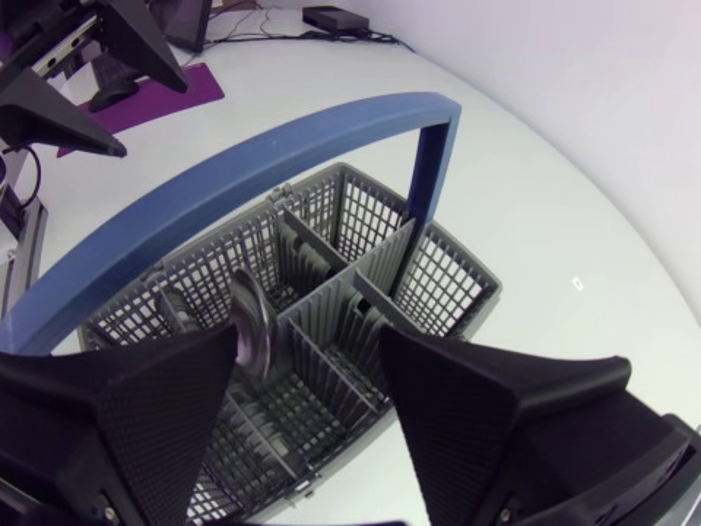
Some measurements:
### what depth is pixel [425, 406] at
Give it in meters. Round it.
0.08

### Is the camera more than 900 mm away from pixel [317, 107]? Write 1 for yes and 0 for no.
0

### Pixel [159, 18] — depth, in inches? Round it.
30

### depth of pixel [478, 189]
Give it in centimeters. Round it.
43

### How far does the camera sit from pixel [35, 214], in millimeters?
291

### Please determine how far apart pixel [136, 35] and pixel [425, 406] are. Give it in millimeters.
214

